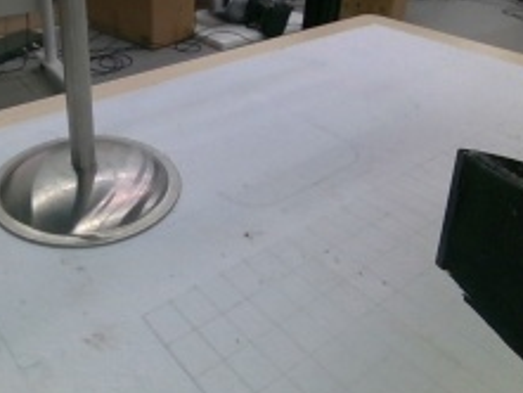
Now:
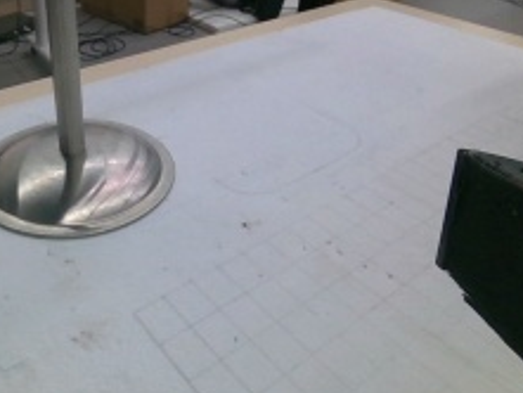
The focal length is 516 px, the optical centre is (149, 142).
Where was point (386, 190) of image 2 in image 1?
[383, 202]
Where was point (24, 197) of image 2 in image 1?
[38, 209]
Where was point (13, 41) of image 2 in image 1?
[21, 57]
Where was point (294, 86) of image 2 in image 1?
[296, 102]
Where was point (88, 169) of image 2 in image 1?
[99, 182]
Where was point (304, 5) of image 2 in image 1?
[308, 22]
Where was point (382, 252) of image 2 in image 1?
[377, 260]
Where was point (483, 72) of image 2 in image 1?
[480, 88]
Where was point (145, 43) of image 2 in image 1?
[153, 60]
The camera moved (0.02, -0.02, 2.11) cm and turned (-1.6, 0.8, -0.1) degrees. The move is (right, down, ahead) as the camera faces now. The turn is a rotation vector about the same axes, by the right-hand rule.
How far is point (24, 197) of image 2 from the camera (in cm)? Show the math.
In image 1: (38, 209)
Lens distortion: small
With the camera's turn undone = (38, 209) rotated by (1.6, -0.8, 0.1) degrees = (31, 194)
Disparity in x = 31 − 24 = 7 px, too small to triangulate
Estimated depth ≈ 35.5 cm
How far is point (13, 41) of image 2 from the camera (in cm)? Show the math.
In image 1: (21, 57)
Lens distortion: small
With the camera's turn undone = (21, 57) rotated by (1.6, -0.8, 0.1) degrees = (13, 42)
Disparity in y = 42 − 41 = 1 px, too small to triangulate
Estimated depth ≈ 234.3 cm
